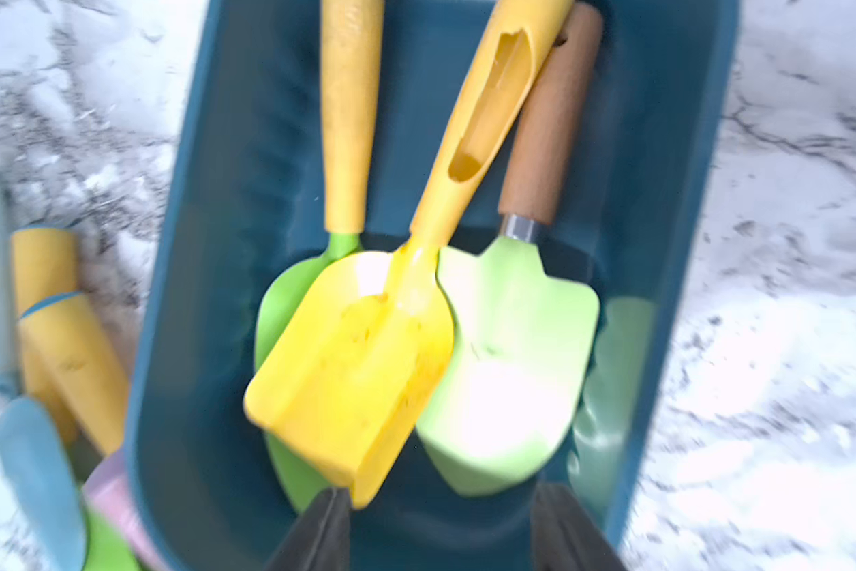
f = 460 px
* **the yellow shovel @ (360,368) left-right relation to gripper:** Left.
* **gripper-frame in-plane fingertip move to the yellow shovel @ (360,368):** 3.0 cm to the left; 3.5 cm down.
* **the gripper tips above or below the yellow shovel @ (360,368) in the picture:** Below.
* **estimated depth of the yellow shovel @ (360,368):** 19.0 cm.
